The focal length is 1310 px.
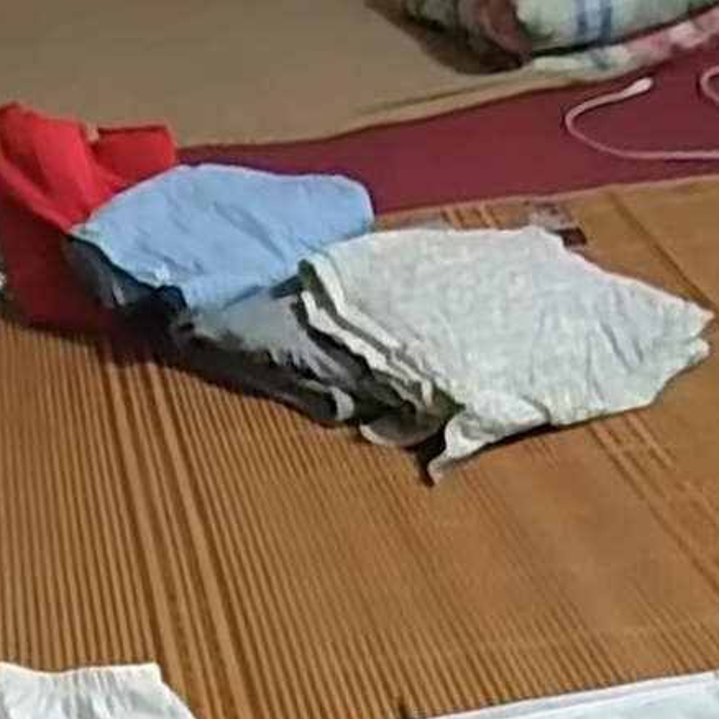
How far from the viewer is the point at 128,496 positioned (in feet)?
2.86

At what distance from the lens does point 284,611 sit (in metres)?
0.78

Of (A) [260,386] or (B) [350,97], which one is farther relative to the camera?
(B) [350,97]

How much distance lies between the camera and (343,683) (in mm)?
731

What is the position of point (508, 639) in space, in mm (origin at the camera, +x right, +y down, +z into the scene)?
(89, 167, 775)

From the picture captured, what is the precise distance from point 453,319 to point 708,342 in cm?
21.8

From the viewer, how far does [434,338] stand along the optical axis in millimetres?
1009

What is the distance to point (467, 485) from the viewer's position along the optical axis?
2.987 ft

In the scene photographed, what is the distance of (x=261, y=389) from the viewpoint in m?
1.02

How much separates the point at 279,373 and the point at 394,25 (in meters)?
0.89

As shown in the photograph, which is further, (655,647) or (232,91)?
(232,91)

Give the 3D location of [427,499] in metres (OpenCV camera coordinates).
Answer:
(0.046, 0.096, 0.891)

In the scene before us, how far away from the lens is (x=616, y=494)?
3.032 ft

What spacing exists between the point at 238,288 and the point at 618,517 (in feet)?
1.15

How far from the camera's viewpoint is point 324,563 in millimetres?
826

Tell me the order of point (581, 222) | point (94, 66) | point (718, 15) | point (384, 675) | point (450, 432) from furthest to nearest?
1. point (718, 15)
2. point (94, 66)
3. point (581, 222)
4. point (450, 432)
5. point (384, 675)

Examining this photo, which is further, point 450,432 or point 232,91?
point 232,91

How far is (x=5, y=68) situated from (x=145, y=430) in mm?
684

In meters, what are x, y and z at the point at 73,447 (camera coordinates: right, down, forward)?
(-0.205, 0.063, 0.928)

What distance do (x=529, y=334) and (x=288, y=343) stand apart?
19.5 centimetres

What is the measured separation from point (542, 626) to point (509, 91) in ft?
3.17

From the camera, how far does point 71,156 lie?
43.68 inches

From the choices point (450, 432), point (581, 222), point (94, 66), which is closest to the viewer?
point (450, 432)
